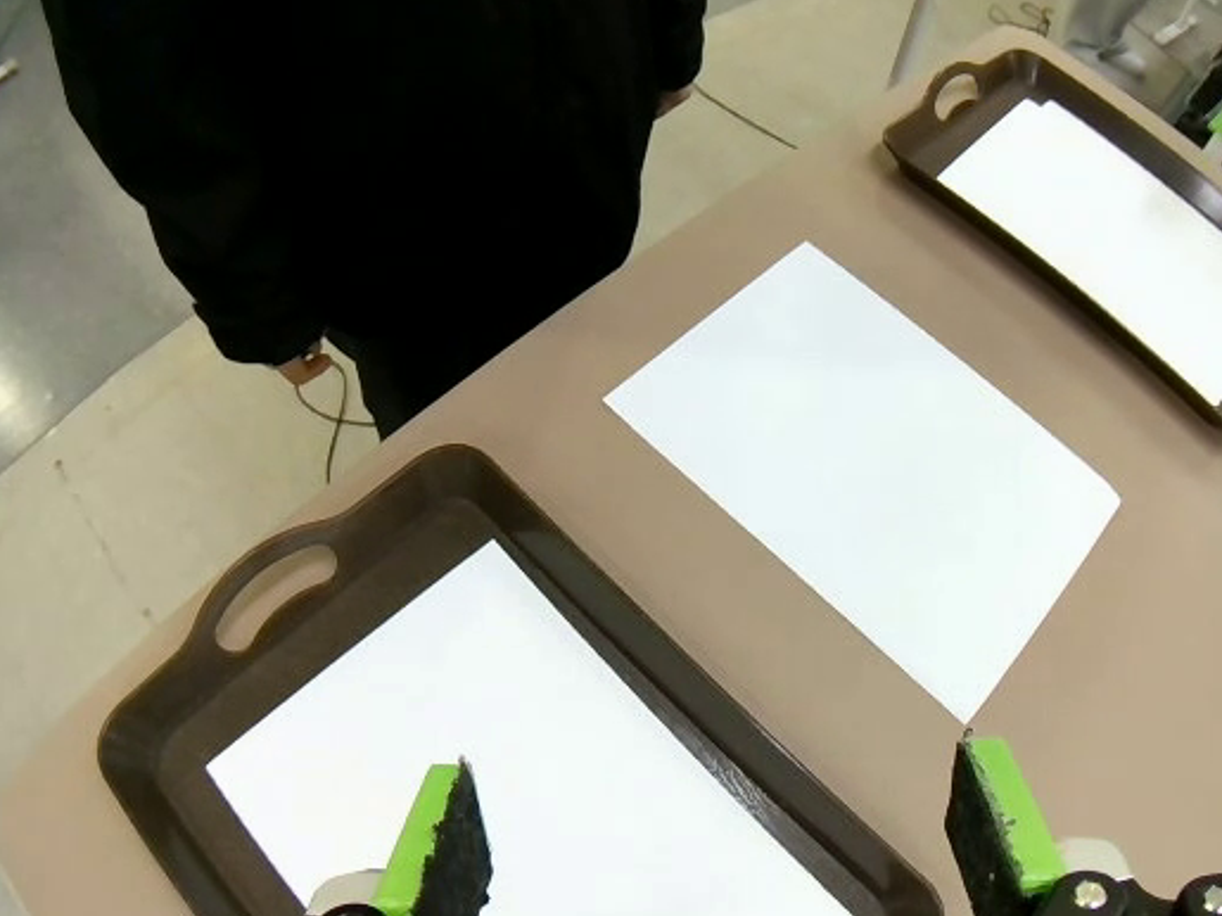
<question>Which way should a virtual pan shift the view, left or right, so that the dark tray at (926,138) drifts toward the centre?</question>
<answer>right</answer>
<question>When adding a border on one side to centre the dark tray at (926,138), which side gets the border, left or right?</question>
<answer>right</answer>
